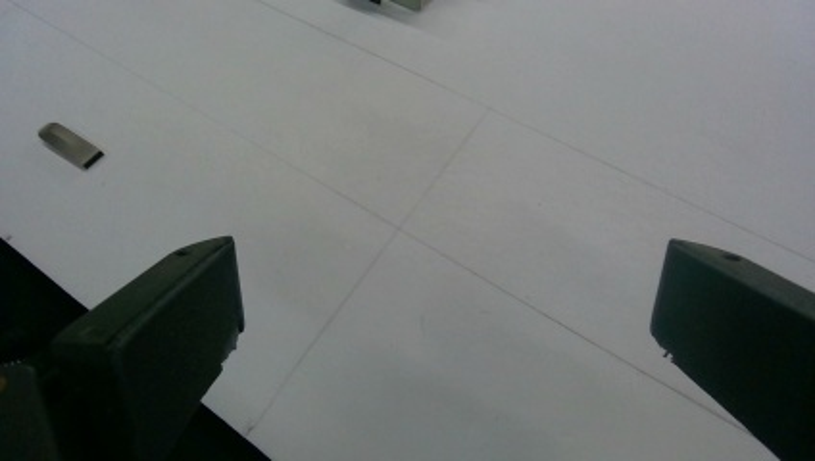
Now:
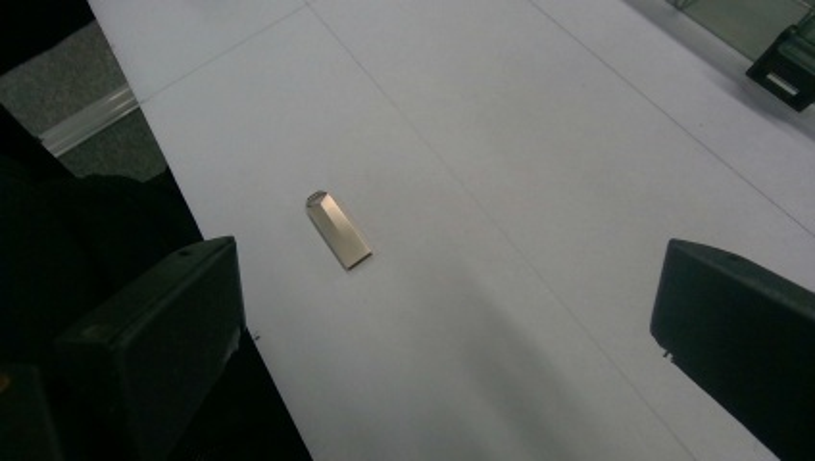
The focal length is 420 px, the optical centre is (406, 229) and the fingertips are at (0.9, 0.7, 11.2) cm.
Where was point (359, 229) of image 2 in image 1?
[90, 140]
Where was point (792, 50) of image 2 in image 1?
out of view
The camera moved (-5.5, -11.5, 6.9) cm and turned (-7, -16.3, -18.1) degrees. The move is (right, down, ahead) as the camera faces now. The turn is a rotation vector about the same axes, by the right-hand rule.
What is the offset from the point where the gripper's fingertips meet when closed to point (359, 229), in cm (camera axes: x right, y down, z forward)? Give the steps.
In image 1: (90, 140)
Lens distortion: small
Corrected for the turn = (90, 140) rotated by (7, 16.3, 18.1) degrees = (281, 34)
Shift in y = 34 - 229 = -195 px
Pixels from centre = 34 - 229 = -195 px
Depth = (focal length * move down - pixels from centre * move ahead) / shift = (420 * (-11.5) - (-195) * 6.9) / (-195) = (-4830 - (-1345.5)) / (-195) = -3484.5 / (-195) = 17.9 cm
Right of the camera = (x - centre x) * depth / focal length = (359 - 406) * 17.9 / 420 = -2.0 cm
Down from the camera = (y - centre y) * depth / focal length = (229 - 229) * 17.9 / 420 = 0.0 cm
Offset = (right, down, depth) - fingertips = (-2.0, 0.0, 17.9) - (0.9, 0.7, 11.2) = (-2.9, -0.7, 6.7) cm
Would closing now pinch that exact spot? no
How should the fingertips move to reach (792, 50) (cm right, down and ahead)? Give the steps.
In image 1: out of view, so can't triangulate
Estimated depth ≈ 16.0 cm
Right of the camera = (x - centre x) * depth / focal length = (792 - 406) * 16.0 / 420 = 14.7 cm
Down from the camera = (y - centre y) * depth / focal length = (50 - 229) * 16.0 / 420 = -6.8 cm
Offset = (right, down, depth) - fingertips = (14.7, -6.8, 16.0) - (0.9, 0.7, 11.2) = (13.8, -7.5, 4.8) cm
Would closing now pinch that exact spot? no
